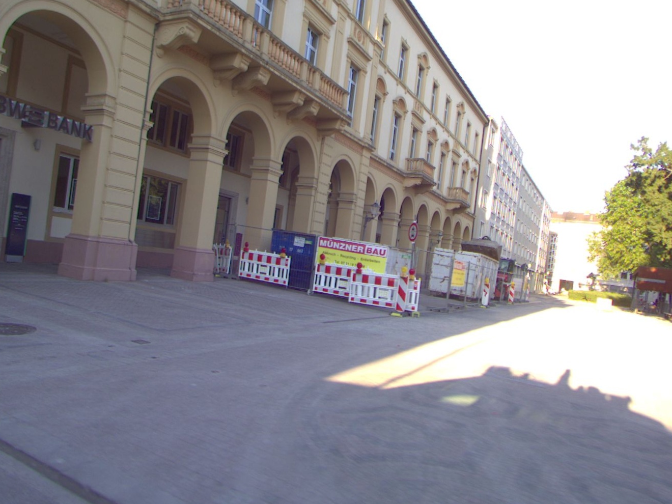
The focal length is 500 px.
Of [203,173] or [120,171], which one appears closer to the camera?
[120,171]

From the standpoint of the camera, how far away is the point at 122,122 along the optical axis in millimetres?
12847

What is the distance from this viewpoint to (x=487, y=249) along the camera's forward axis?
32.4m

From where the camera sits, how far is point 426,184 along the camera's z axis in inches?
1332

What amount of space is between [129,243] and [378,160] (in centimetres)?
1762

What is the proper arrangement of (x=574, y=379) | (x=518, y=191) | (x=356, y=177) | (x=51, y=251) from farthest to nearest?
(x=518, y=191) > (x=356, y=177) > (x=51, y=251) > (x=574, y=379)

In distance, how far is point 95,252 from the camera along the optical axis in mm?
12528

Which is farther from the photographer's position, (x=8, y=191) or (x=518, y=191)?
(x=518, y=191)

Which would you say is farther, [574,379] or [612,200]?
[612,200]

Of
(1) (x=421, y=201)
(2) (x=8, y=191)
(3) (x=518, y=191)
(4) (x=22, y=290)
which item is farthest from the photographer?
(3) (x=518, y=191)

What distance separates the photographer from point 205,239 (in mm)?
16095

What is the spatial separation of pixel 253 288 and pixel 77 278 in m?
5.06

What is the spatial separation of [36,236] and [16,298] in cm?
785

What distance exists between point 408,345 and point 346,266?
299 inches

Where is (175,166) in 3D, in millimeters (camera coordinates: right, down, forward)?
(-6429, -3297, 20007)

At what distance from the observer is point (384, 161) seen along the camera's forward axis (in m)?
28.8

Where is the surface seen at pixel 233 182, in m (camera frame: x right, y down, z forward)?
(-4.72, -3.11, 23.09)

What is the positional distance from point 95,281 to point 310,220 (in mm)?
10913

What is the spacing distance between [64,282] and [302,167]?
12459 mm

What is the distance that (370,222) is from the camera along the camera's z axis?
28.8 metres

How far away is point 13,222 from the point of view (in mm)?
14465

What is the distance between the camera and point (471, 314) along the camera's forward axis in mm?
17979

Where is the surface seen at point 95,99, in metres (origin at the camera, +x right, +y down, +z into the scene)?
(-6.15, -3.76, 12.69)
